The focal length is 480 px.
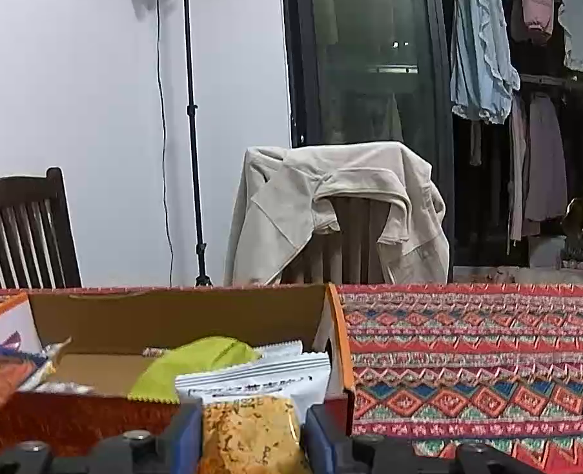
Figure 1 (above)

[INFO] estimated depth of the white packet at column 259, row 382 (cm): 15
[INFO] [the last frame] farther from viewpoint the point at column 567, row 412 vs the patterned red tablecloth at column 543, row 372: patterned red tablecloth at column 543, row 372
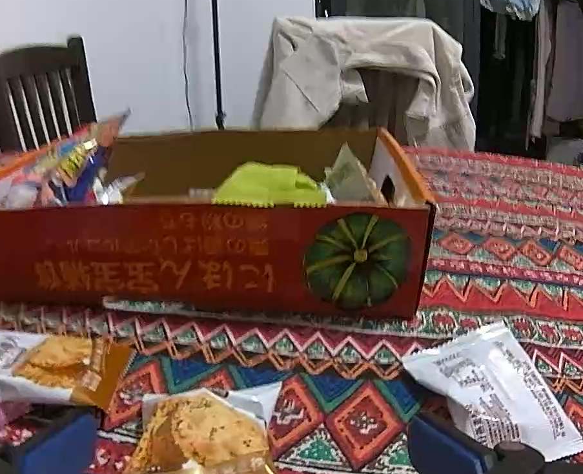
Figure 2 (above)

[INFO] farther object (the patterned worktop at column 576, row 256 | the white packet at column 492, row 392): patterned worktop
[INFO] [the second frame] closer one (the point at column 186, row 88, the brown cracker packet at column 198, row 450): brown cracker packet at column 198, row 450
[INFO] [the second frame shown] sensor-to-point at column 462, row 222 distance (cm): 42
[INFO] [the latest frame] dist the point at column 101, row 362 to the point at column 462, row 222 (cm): 34
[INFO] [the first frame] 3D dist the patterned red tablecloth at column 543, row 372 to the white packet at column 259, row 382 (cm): 34
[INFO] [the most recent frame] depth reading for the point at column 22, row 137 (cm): 94
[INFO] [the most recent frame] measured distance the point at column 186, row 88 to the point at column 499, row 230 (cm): 165
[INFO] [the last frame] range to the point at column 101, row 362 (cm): 21
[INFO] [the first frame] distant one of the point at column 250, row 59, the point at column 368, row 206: point at column 250, row 59
